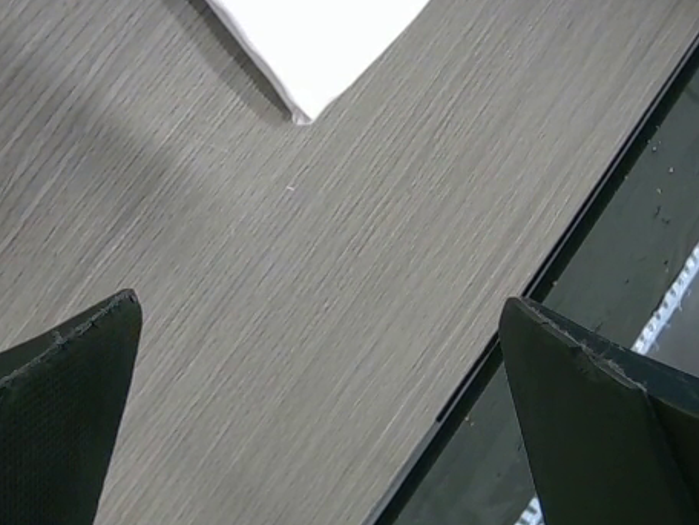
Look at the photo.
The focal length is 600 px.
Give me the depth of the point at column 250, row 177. 28.4 cm
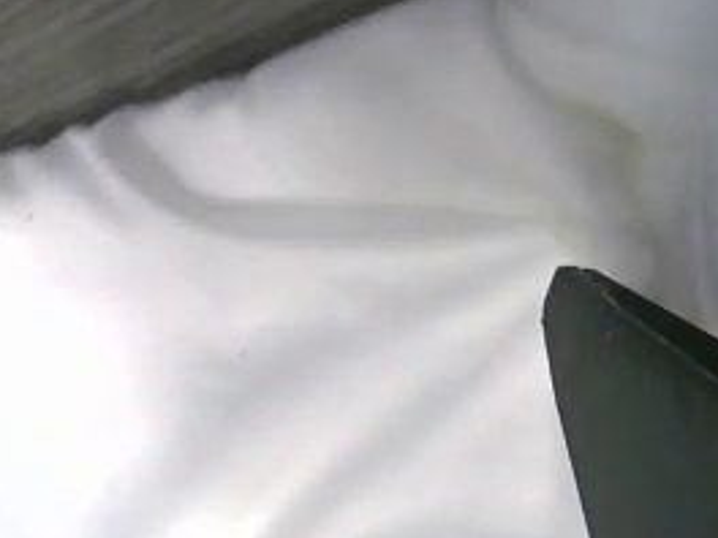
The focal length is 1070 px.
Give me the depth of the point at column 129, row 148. 18.7 cm
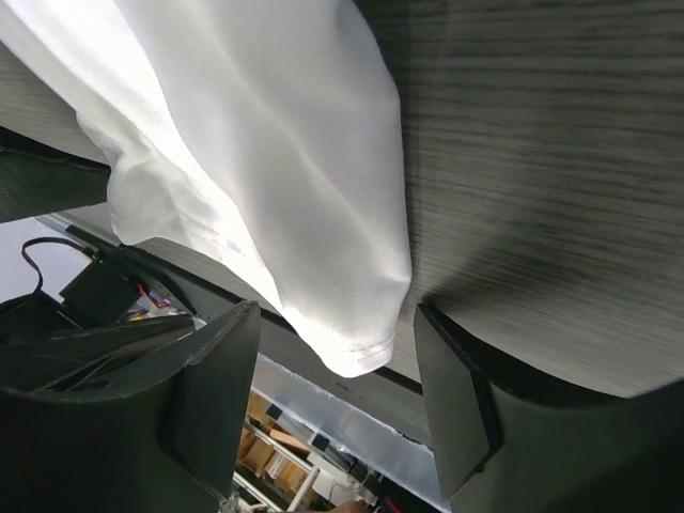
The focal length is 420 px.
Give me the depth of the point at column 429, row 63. 7.3 cm
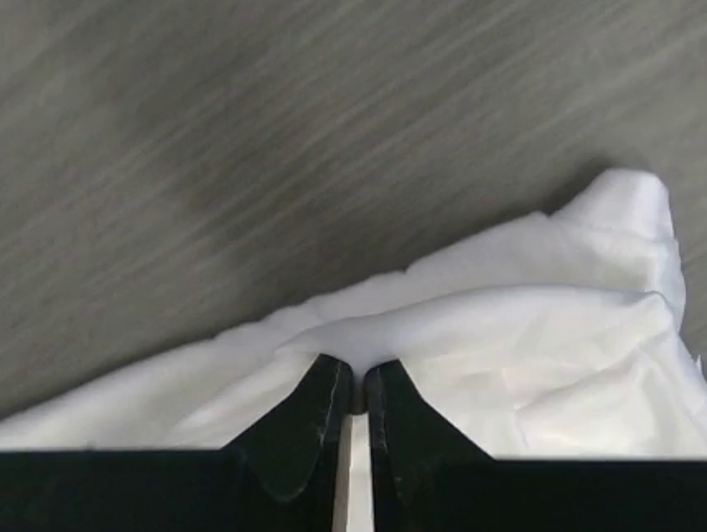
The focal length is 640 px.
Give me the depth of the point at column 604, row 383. 17.1 cm
